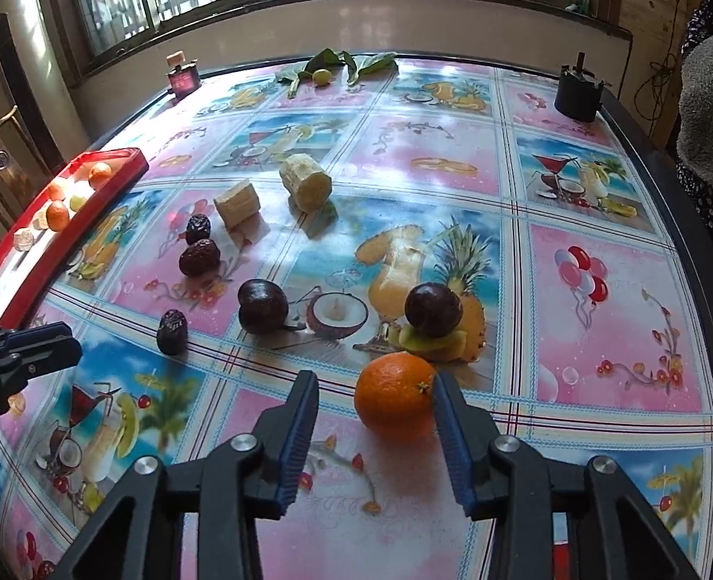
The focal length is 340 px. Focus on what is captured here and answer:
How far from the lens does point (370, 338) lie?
17.2 centimetres

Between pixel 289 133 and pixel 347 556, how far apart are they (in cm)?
35.2

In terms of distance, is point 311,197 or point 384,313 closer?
point 384,313

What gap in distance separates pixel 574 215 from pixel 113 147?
2.084ft

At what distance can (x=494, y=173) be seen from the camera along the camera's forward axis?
0.25 metres

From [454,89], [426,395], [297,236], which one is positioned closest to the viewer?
[426,395]

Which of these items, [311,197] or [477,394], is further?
[311,197]

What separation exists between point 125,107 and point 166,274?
6.084ft

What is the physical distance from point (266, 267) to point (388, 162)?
0.445 feet

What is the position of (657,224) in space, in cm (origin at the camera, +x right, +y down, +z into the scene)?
(25.8, -5.9, 20.0)

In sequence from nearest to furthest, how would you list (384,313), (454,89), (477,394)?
(477,394), (384,313), (454,89)

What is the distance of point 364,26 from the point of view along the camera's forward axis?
93.4cm

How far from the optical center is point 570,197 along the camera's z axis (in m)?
0.22

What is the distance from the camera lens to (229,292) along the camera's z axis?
200mm

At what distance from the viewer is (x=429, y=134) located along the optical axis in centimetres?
29.3

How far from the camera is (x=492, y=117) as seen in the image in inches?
12.21

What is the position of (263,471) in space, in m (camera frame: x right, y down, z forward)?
(-0.022, 0.041, 0.067)

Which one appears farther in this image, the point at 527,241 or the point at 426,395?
the point at 527,241

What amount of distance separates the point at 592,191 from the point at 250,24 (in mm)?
1363

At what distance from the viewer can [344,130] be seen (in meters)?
0.31

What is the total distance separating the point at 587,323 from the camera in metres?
0.16

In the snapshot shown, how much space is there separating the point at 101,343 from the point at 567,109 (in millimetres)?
526

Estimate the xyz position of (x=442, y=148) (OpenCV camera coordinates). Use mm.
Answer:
(75, -125, 274)
